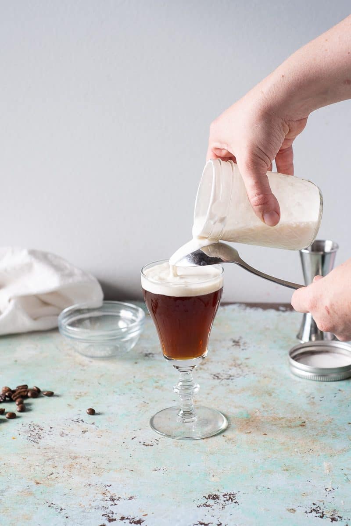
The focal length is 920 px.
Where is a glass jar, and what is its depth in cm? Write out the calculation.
Pixel: (241, 216)
Edge pixels: (195, 200), (321, 218)
Size in the image = sqrt((321 - 195)^2 + (218 - 200)^2) = 127 px
Actual size ≈ 10.5 cm
Depth = focal length * actual size / size in the image = 920 * 10.5 / 127 = 76.1 cm
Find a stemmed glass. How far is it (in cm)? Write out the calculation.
Pixel: (184, 347)
Edge pixels: (165, 261), (190, 439)
Size in the image = sqrt((190 - 165)^2 + (439 - 261)^2) = 180 px
Actual size ≈ 15.6 cm
Depth = focal length * actual size / size in the image = 920 * 15.6 / 180 = 79.7 cm
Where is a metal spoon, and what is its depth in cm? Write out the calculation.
Pixel: (225, 257)
Edge pixels: (188, 253), (303, 285)
Size in the image = sqrt((303 - 188)^2 + (285 - 253)^2) = 119 px
Actual size ≈ 10.1 cm
Depth = focal length * actual size / size in the image = 920 * 10.1 / 119 = 78.1 cm
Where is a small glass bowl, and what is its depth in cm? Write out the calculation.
Pixel: (102, 328)
Edge pixels: (59, 329), (142, 326)
Size in the image = sqrt((142 - 59)^2 + (329 - 326)^2) = 83 px
Actual size ≈ 8.8 cm
Depth = focal length * actual size / size in the image = 920 * 8.8 / 83 = 97.5 cm
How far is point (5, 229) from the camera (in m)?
1.126
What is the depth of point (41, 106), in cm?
106.6
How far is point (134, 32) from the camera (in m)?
1.022
